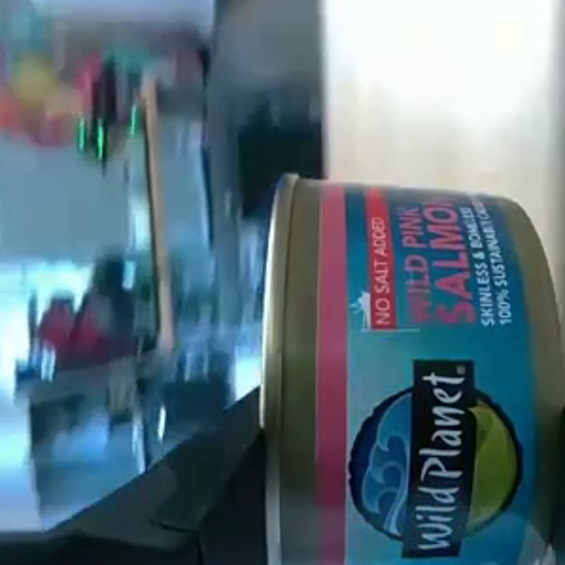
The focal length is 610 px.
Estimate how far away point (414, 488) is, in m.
0.089
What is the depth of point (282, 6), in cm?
347.8
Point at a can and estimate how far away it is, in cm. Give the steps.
Position in the image: (412, 384)
Edge pixels: (261, 394), (564, 394)
Size in pixels = 564 - 261 = 303 px
Actual size ~ 4.5 cm
Depth = focal length * actual size / size in pixels = 610 * 4.5 / 303 = 9.1 cm
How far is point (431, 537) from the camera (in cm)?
9.1
